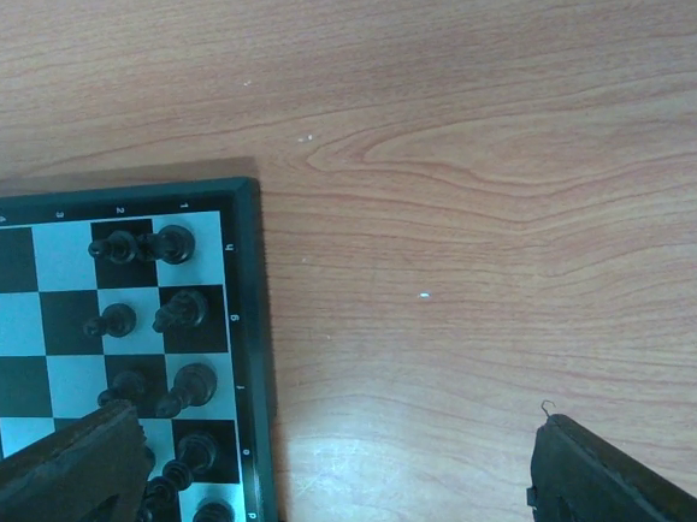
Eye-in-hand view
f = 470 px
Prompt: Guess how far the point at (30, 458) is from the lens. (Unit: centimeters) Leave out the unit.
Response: 6.8

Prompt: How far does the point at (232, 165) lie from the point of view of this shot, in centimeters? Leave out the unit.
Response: 22.1

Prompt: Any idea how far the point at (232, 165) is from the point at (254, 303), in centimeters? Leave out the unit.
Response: 6.6

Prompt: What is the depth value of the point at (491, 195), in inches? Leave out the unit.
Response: 8.2

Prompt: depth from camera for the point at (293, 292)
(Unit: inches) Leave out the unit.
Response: 8.8

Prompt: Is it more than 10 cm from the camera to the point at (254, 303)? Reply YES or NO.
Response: YES.

